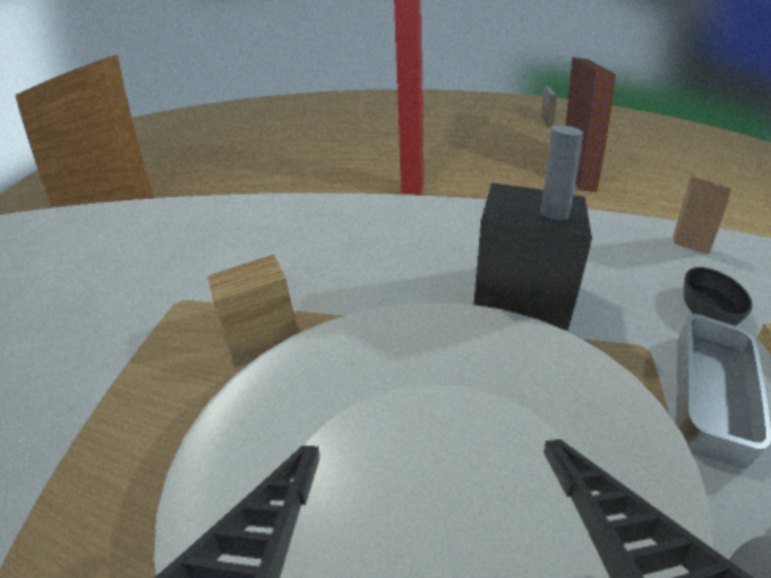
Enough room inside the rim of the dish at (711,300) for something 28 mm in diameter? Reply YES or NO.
YES
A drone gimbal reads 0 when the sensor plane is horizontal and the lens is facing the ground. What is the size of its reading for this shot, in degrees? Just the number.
53
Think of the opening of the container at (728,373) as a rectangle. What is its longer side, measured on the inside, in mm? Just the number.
99
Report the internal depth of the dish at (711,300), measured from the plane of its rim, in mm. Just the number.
15
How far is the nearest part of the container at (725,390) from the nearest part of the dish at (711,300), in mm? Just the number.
15
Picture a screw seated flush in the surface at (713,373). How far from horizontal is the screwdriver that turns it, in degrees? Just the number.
90
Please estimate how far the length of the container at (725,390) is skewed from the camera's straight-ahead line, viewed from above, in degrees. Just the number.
31
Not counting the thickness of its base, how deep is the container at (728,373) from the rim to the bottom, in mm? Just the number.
16
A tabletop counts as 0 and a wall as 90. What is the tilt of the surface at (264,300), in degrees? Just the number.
90
